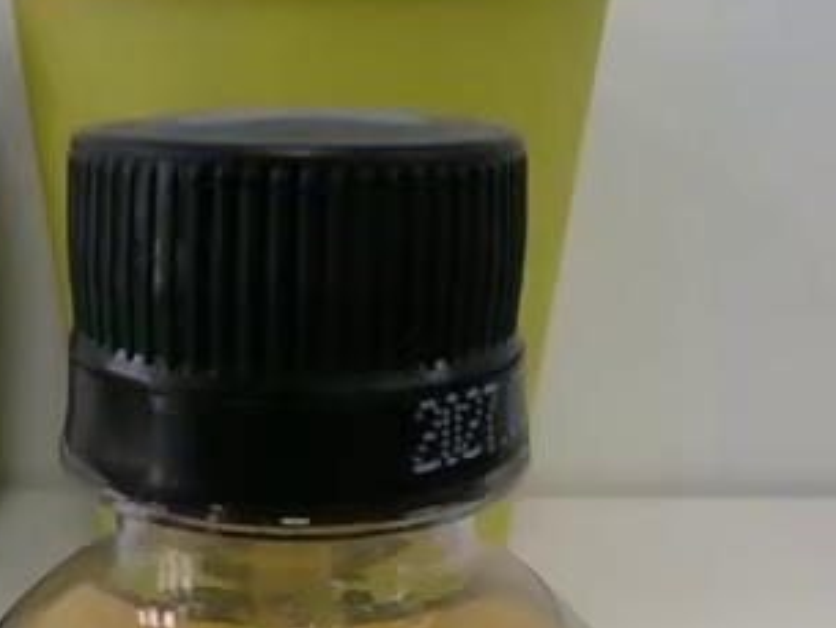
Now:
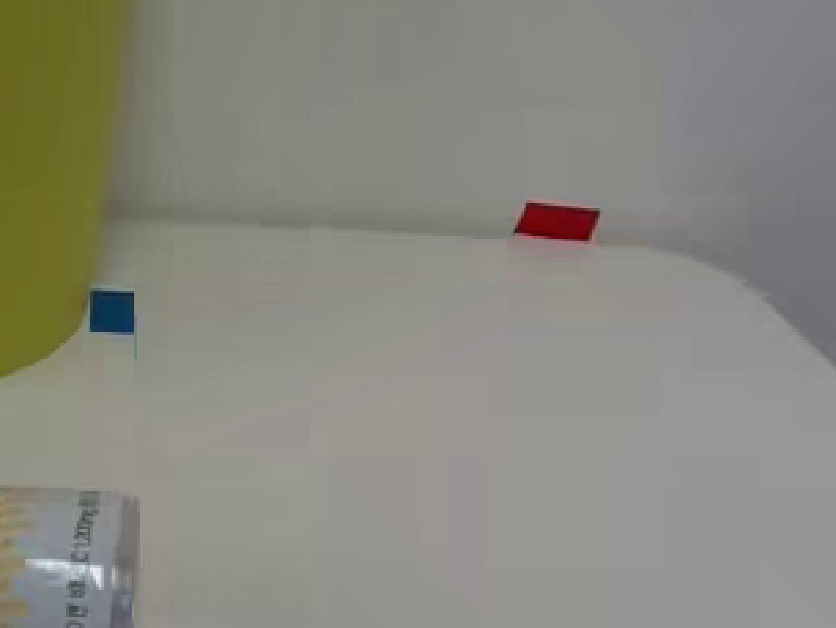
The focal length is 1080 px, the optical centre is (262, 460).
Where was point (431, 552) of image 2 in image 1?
out of view
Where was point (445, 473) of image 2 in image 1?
out of view
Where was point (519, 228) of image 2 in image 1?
out of view
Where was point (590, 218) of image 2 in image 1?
out of view
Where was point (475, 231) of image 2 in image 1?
out of view
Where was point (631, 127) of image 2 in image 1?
out of view
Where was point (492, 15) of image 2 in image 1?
out of view
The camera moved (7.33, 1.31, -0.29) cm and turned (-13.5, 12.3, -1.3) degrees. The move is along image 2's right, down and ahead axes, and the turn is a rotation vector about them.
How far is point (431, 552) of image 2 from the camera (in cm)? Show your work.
In image 1: out of view, so can't triangulate
Depth by eye ≈ 34.8 cm
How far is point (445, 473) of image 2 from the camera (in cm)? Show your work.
In image 1: out of view, so can't triangulate
Depth by eye ≈ 38.6 cm
